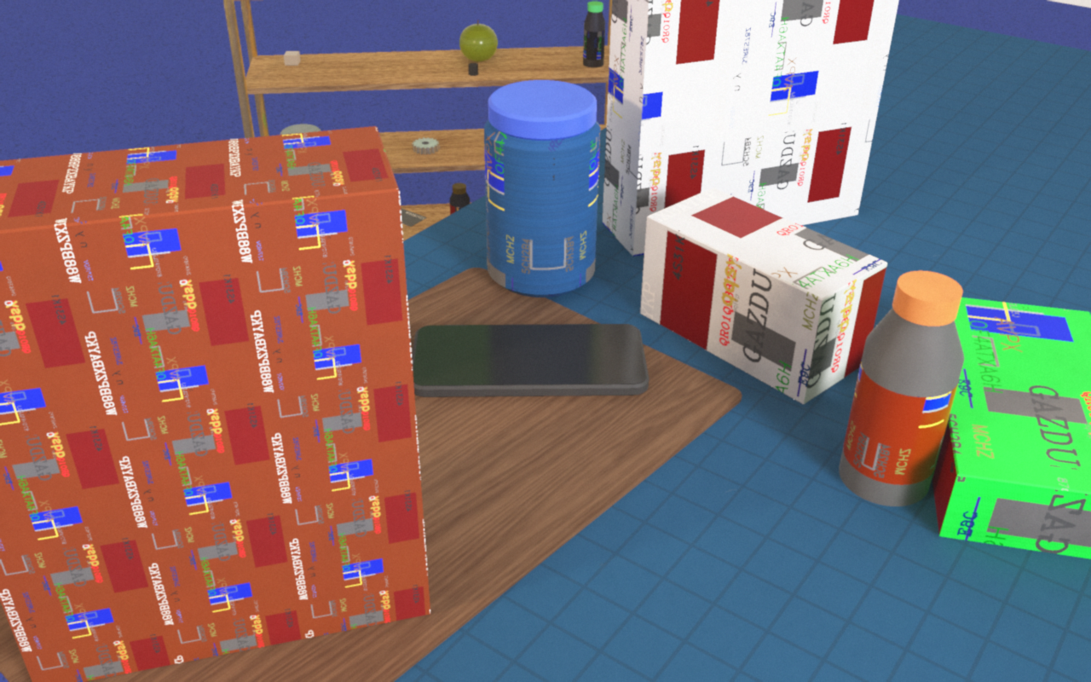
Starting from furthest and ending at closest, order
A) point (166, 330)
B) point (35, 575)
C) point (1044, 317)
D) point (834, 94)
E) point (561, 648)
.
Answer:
point (834, 94) > point (1044, 317) > point (561, 648) > point (35, 575) > point (166, 330)

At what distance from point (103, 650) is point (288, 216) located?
0.709 feet

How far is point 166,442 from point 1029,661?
38.0cm

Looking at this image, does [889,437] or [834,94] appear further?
[834,94]

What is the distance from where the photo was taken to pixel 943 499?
539mm

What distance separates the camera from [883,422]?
0.533m

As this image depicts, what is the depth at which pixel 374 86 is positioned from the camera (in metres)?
2.066

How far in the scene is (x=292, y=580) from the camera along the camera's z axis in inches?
17.99

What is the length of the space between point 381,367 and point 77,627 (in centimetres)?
17.2

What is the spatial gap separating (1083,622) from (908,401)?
127 millimetres

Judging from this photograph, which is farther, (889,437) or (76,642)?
(889,437)

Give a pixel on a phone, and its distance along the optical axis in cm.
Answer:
[528,361], 64.7 cm

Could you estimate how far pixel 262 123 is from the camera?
226.6cm

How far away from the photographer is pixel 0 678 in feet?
5.104

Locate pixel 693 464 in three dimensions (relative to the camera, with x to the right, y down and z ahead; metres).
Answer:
(0.081, 0.068, 0.585)

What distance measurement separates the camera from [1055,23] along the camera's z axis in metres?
4.219

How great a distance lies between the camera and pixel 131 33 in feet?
13.159

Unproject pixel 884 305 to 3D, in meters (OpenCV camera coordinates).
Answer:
(0.230, -0.024, 0.724)
